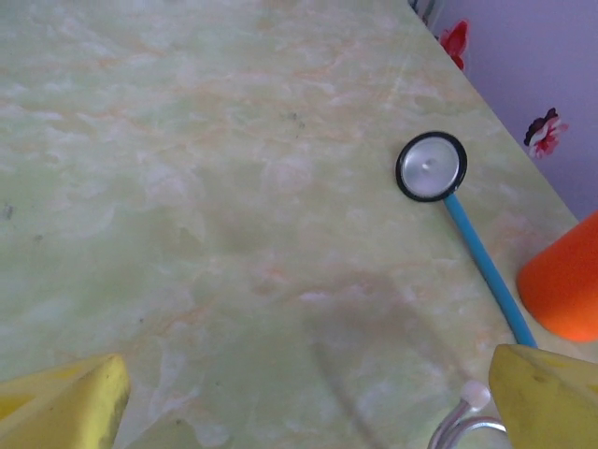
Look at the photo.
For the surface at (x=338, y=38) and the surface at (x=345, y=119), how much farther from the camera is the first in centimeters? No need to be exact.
7 cm.
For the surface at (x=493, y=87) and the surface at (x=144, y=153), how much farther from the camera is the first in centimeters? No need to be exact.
17 cm.
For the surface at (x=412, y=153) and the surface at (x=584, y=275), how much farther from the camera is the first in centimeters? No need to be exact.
6 cm.
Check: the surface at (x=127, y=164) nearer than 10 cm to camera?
No.
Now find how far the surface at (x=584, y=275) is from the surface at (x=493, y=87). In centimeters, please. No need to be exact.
29 cm.
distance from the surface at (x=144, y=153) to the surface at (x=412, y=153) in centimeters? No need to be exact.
17 cm.
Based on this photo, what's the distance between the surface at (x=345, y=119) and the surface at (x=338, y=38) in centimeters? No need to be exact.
12 cm.
